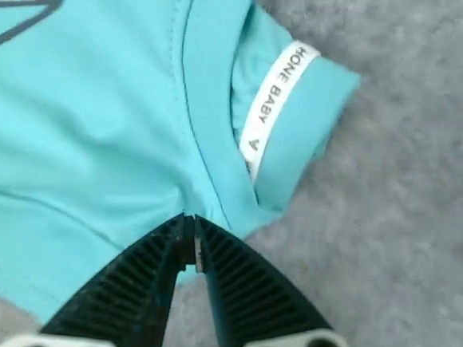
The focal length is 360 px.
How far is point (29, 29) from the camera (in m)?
0.145
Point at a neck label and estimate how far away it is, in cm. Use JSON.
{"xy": [271, 96], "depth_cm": 13.5}
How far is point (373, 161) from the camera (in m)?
0.165
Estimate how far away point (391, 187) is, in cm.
17.0
